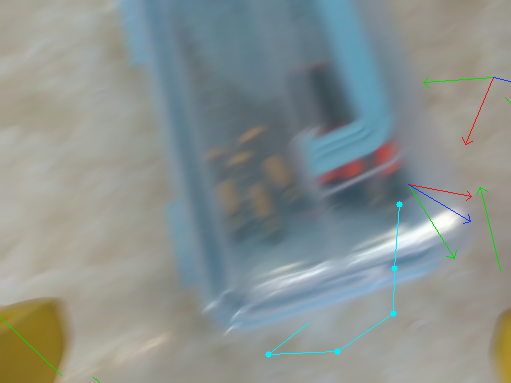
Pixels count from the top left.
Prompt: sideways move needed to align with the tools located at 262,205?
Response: Roughly 0.4 inches left for the tools located at 262,205.

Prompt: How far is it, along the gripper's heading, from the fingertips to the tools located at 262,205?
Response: Approximately 5.7 inches.

